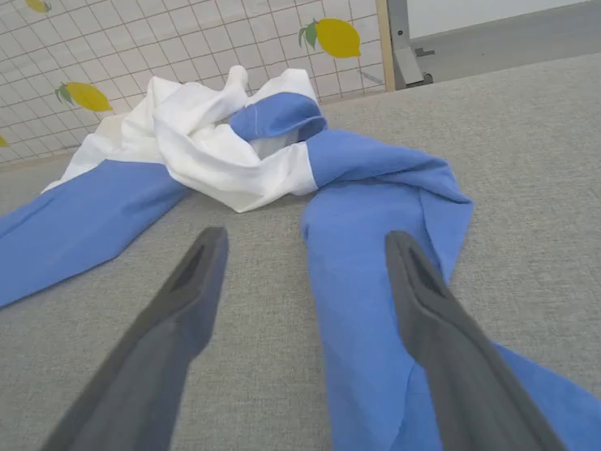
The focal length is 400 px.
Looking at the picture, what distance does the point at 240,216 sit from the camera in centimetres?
28.5

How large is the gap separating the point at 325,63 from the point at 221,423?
78.0 cm

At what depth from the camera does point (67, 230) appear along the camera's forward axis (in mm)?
313

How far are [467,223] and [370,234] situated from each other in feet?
0.183

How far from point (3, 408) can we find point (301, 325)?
7.11 inches

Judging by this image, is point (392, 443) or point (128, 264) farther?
point (128, 264)

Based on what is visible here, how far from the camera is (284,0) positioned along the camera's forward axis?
28.99 inches

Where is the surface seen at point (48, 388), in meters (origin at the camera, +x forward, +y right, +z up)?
(0.230, -0.145, -0.094)

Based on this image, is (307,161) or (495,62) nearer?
(307,161)

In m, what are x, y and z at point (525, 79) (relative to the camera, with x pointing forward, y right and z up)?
(0.326, 0.187, 0.122)

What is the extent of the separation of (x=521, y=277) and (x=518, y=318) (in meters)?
0.024

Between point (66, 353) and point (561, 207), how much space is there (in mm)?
305

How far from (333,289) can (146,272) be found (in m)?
0.142

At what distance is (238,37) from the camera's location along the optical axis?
0.797 metres

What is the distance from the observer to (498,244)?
8.82 inches

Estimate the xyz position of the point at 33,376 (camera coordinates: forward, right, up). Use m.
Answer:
(0.237, -0.159, -0.091)

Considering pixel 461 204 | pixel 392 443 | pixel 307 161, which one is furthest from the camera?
pixel 307 161

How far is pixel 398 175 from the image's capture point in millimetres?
251

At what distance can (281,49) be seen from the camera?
812 mm

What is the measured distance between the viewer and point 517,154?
0.872 ft

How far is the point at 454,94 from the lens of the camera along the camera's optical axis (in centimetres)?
33.2

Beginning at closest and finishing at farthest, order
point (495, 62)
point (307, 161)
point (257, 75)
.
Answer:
1. point (307, 161)
2. point (257, 75)
3. point (495, 62)
